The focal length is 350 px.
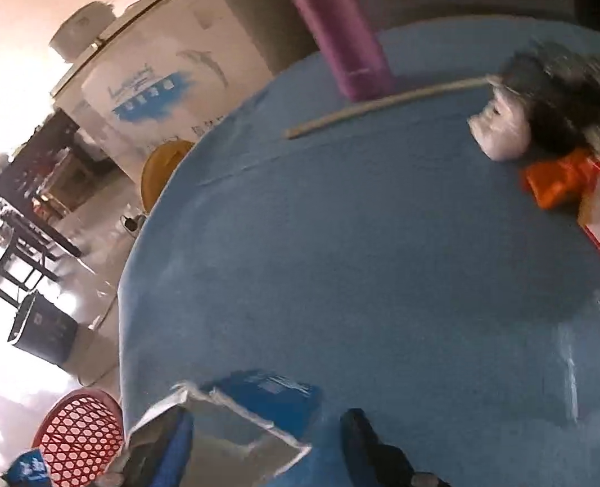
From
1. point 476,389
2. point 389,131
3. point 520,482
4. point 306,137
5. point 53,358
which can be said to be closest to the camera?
point 520,482

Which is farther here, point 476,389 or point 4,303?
point 4,303

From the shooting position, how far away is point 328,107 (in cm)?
38.6

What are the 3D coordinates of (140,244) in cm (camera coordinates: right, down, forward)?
(-17.4, -0.5, 35.3)

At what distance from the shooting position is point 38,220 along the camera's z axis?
174.8 centimetres

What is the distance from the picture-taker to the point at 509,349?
0.490ft

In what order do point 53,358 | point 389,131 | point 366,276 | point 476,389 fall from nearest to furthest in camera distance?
point 476,389, point 366,276, point 389,131, point 53,358

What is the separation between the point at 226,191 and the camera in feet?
1.137

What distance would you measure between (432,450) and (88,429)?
45.5 centimetres

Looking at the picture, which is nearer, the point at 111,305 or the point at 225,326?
the point at 225,326

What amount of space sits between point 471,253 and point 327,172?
147 mm

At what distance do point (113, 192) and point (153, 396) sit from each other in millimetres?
2520

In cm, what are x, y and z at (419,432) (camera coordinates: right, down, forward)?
(6.1, 8.7, 14.2)

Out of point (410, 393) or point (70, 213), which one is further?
point (70, 213)

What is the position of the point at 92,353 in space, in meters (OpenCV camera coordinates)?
(-0.901, 0.441, 1.251)

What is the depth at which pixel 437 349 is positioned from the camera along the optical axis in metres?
0.166

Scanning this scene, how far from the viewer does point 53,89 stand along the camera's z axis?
45.31 inches

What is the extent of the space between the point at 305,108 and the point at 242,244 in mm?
218

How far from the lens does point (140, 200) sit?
195.0 centimetres

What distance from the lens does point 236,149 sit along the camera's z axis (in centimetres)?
40.4

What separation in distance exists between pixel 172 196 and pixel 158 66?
874mm

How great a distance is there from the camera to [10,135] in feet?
8.840

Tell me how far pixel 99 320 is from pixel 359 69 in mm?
1520
